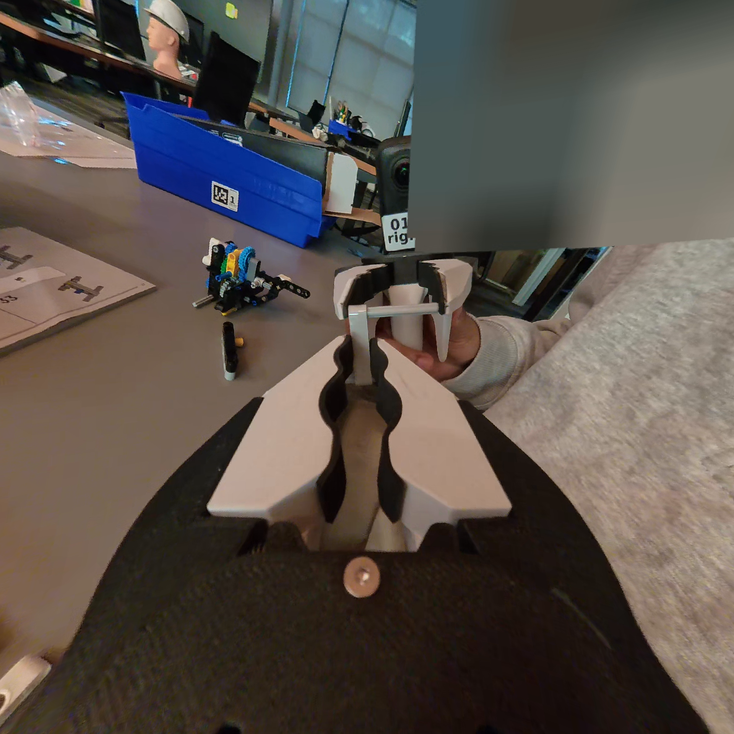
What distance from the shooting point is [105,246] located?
0.995ft

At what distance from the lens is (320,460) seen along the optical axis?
7.5 centimetres

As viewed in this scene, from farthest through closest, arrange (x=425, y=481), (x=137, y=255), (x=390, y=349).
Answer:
(x=137, y=255), (x=390, y=349), (x=425, y=481)

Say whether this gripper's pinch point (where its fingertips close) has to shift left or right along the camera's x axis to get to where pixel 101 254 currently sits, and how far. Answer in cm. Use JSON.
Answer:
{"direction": "left", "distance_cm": 25.2}

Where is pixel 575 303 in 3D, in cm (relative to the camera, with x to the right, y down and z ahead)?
(20.3, -6.2, 30.0)

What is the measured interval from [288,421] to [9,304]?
0.255 meters

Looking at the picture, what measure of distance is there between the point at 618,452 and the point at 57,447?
0.973ft

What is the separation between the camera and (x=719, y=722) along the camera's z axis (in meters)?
0.094

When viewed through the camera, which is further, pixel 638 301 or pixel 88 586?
pixel 638 301

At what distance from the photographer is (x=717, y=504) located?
0.127 metres

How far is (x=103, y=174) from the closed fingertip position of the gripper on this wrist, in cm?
53.3

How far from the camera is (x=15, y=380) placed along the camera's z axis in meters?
0.173

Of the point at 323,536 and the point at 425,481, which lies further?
the point at 323,536

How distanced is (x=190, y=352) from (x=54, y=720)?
22.9 cm

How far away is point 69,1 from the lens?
3494 millimetres

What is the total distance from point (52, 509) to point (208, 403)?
88mm

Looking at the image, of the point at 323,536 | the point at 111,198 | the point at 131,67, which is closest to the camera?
the point at 323,536

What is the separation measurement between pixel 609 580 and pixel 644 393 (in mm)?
169

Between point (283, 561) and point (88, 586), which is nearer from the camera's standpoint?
point (283, 561)

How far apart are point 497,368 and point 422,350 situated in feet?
0.235

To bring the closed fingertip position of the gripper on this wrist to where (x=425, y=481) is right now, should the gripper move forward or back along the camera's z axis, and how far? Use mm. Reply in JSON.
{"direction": "back", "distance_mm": 83}

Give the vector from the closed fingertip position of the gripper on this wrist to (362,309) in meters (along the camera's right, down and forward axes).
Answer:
(-0.002, -0.011, -0.019)

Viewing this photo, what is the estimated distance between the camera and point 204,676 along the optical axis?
0.133ft

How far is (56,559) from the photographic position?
0.125 meters

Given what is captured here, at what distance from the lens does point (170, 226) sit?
1.270ft

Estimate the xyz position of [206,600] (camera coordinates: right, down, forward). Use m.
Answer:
(-0.025, 0.036, 0.047)

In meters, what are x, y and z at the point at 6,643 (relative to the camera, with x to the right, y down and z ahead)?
(-0.123, 0.094, 0.105)
